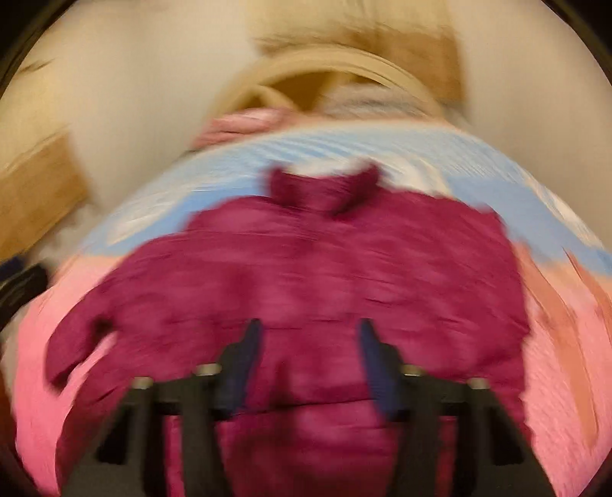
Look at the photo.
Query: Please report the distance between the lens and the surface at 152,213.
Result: 50.2 centimetres
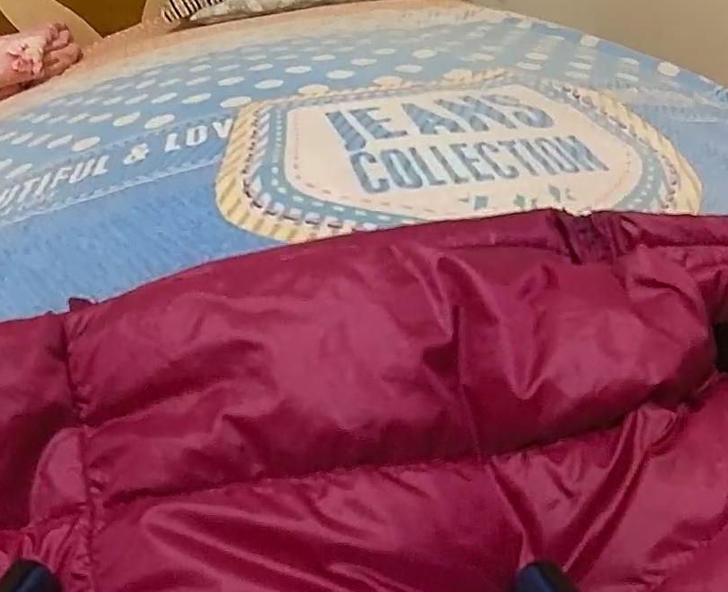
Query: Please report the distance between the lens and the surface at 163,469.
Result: 10.6 centimetres
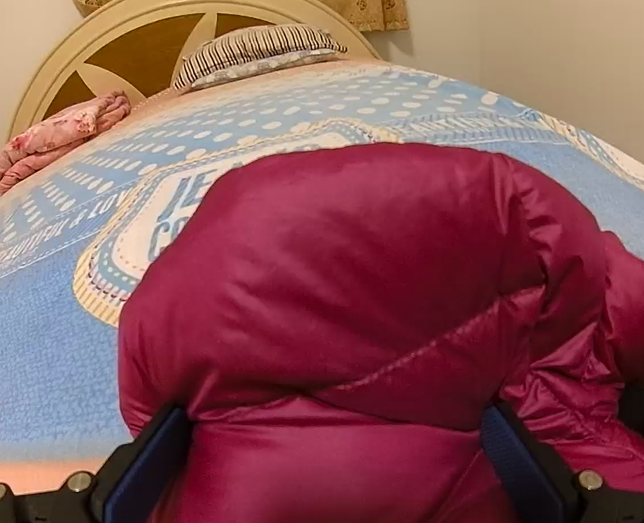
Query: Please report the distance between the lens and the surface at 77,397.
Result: 16.2 centimetres
